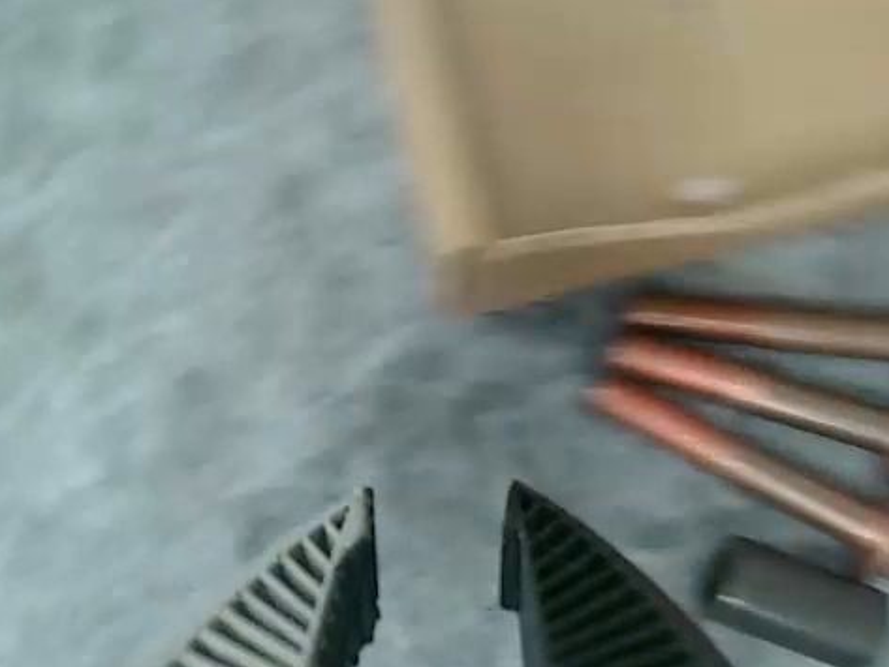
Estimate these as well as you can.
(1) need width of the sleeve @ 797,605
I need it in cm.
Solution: 1.7 centimetres
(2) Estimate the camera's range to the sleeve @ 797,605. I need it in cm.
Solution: 16.4 centimetres
